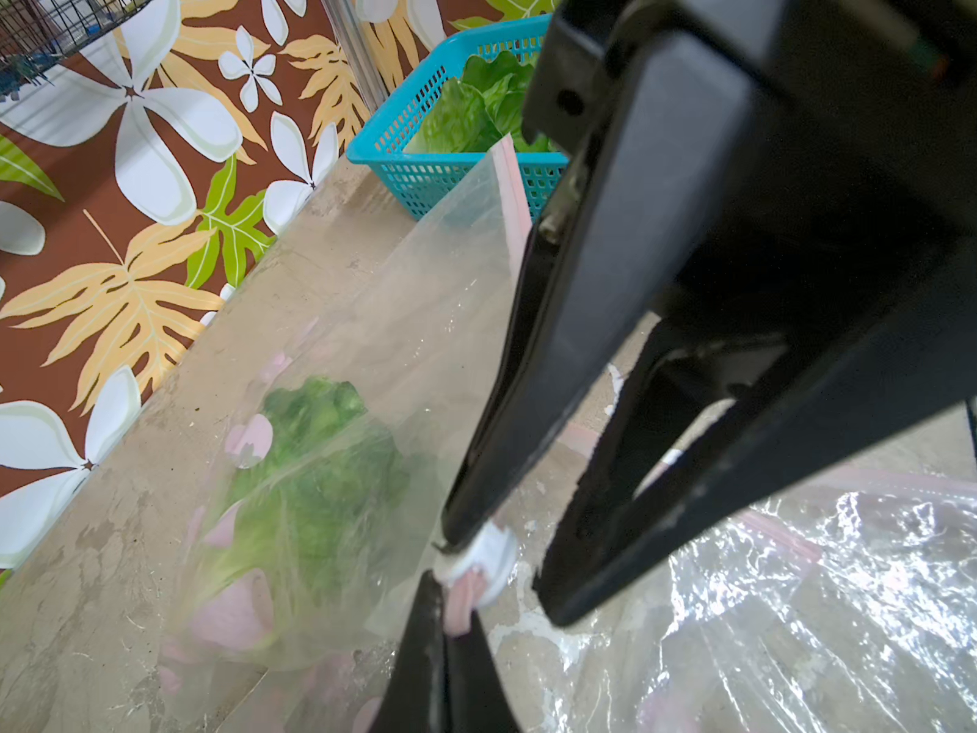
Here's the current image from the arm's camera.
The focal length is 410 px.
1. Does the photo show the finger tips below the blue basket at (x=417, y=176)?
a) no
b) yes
b) yes
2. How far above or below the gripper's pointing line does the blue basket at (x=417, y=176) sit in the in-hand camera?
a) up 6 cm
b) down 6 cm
a) up 6 cm
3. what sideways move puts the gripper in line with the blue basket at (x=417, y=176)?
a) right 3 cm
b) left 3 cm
b) left 3 cm
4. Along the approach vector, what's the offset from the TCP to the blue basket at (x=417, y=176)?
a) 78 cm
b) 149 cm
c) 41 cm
c) 41 cm
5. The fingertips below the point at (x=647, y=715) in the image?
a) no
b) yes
a) no
